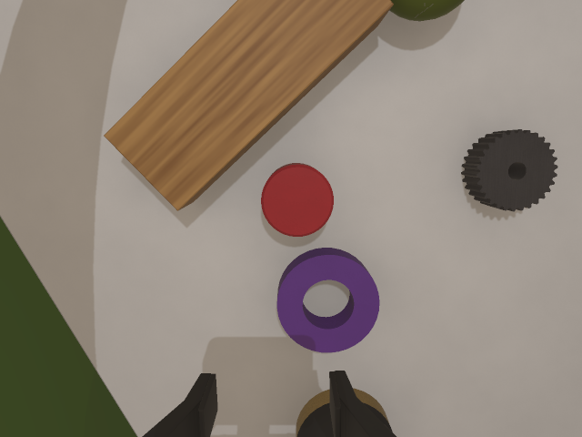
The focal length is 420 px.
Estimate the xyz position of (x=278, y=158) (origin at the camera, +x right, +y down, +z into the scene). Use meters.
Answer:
(-0.008, -0.037, 0.261)

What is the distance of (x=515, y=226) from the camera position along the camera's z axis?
270 millimetres

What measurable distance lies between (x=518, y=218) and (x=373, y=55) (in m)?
0.140

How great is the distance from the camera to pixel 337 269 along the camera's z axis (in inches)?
9.99

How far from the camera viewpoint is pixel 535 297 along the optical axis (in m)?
0.278

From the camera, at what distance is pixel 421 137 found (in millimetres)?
260

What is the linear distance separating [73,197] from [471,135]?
25.4 cm

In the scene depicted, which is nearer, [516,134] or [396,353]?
[516,134]

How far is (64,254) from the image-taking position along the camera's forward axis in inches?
10.65

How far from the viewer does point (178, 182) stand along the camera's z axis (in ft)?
0.734

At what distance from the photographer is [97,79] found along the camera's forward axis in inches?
9.95

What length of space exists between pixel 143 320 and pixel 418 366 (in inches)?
7.47

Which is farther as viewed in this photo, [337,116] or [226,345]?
[226,345]

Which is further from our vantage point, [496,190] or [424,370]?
[424,370]

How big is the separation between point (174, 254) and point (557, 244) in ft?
0.823

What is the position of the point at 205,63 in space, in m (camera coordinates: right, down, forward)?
(-0.044, -0.080, 0.214)

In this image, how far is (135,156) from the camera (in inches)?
8.71
